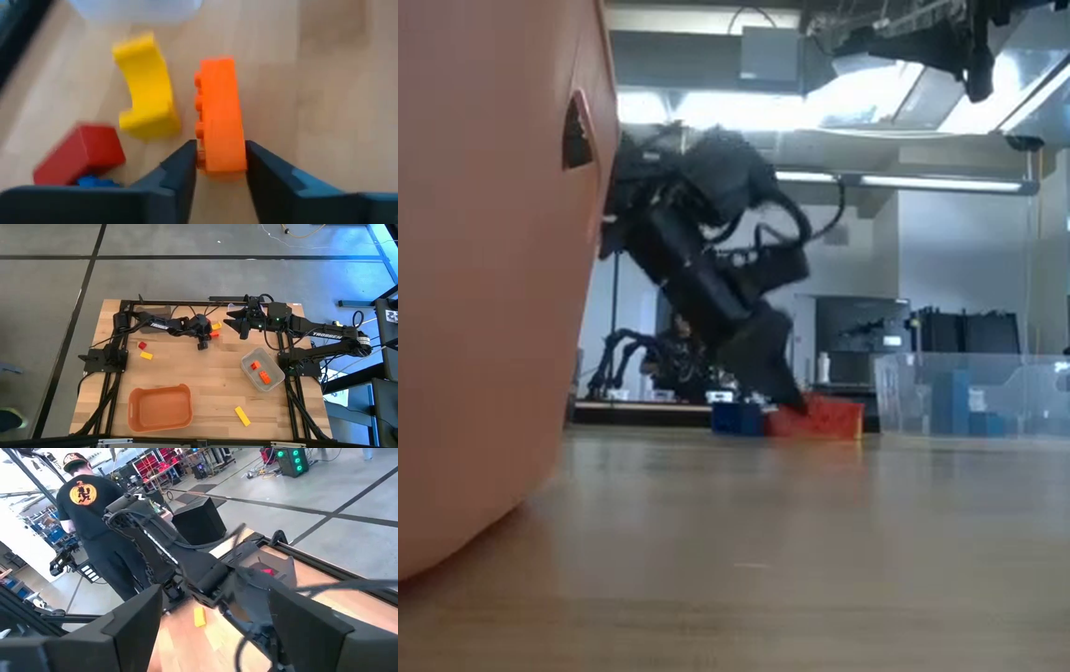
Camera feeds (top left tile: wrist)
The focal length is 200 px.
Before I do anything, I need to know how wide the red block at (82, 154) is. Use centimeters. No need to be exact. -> 3 cm.
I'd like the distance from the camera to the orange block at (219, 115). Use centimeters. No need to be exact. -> 10 cm.
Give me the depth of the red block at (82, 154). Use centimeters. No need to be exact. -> 12 cm.
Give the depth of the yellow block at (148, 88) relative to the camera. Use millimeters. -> 138 mm.
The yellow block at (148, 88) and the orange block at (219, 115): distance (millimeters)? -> 63 mm.
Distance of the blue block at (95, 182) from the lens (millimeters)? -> 111 mm.
